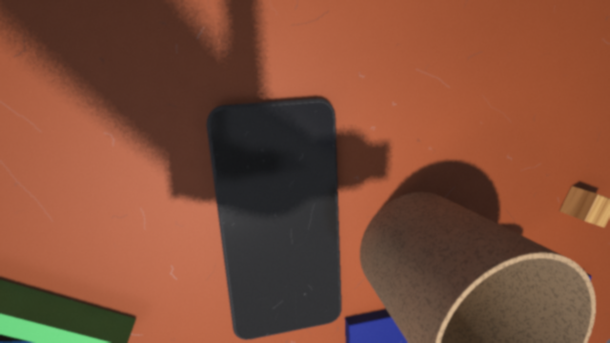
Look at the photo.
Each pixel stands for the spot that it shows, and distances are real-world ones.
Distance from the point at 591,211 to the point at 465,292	17.4 centimetres
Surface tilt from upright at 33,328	89 degrees
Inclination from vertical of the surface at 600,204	89 degrees
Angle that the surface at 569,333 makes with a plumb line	1 degree
